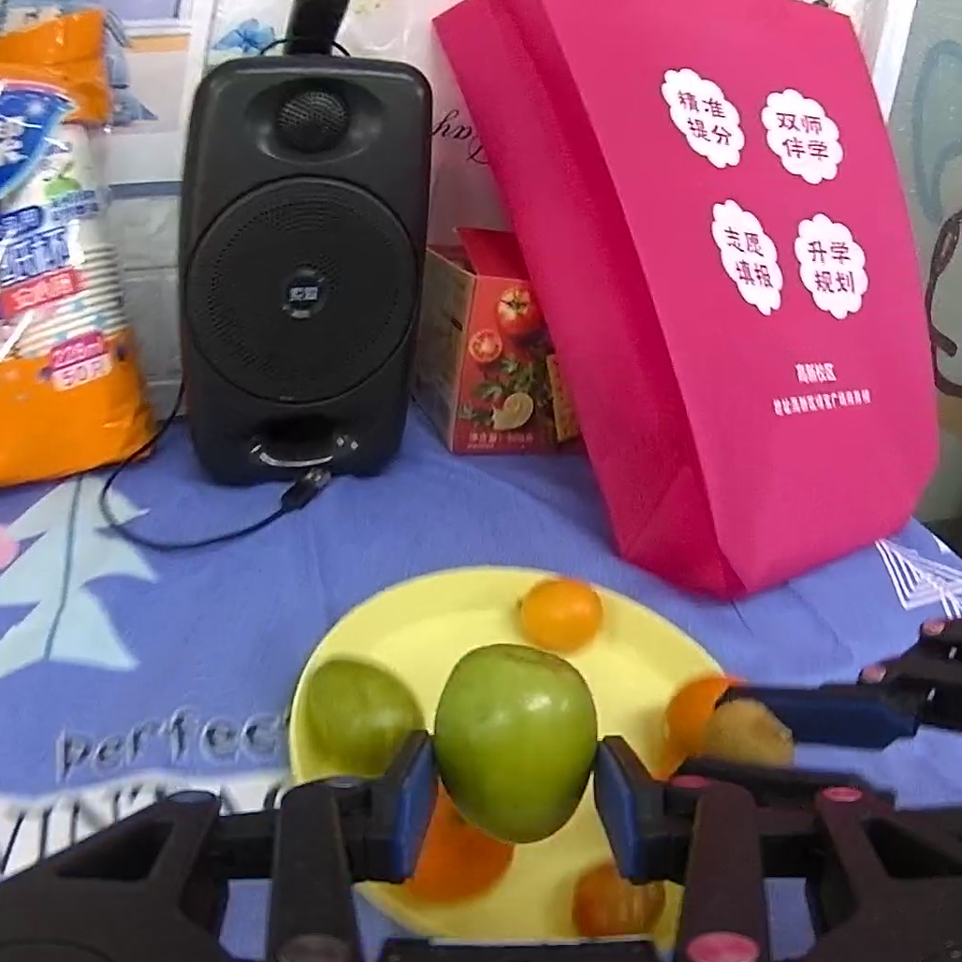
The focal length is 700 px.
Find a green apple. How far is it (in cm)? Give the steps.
Pixel: (517, 721)
Endpoints: (490, 833), (536, 650)
Span in pixels = √((536 - 490)² + (833 - 650)²) = 189 px
Physical span ≈ 4.0 cm
Distance from the camera = focal length · physical span / span in pixels = 700 · 4.0 / 189 = 14.8 cm
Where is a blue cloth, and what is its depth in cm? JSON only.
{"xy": [29, 674], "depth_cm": 23.3}
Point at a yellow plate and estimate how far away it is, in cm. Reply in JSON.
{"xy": [419, 627], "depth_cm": 29.9}
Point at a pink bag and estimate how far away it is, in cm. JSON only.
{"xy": [689, 141], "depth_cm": 33.6}
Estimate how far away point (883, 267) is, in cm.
41.4
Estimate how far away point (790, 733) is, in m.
0.195
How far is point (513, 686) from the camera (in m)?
0.140
